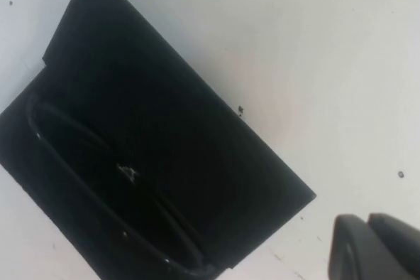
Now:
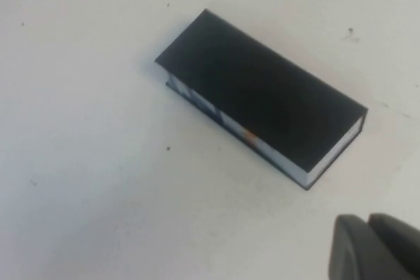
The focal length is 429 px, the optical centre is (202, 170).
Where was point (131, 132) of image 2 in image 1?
out of view
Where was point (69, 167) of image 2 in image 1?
out of view
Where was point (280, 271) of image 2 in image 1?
out of view
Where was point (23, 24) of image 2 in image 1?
out of view
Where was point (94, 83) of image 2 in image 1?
out of view
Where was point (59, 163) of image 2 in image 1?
out of view
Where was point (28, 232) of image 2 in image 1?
out of view
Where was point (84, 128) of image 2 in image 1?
out of view
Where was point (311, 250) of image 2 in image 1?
out of view
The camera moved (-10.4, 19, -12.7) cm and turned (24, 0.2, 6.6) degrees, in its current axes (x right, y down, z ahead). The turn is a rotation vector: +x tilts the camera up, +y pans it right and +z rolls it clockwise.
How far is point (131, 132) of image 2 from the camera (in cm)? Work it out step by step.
Match in image 1: out of view, so can't triangulate
Depth by eye ≈ 42.0 cm
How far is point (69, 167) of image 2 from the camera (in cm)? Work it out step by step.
Match in image 1: out of view, so can't triangulate
Depth by eye ≈ 41.6 cm
